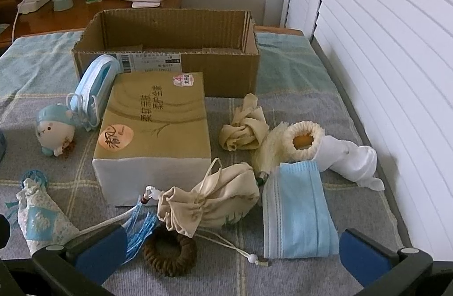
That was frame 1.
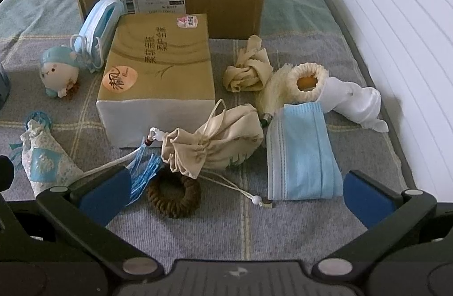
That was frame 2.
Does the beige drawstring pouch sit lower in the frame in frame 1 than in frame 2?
yes
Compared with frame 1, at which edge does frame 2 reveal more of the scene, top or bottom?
bottom
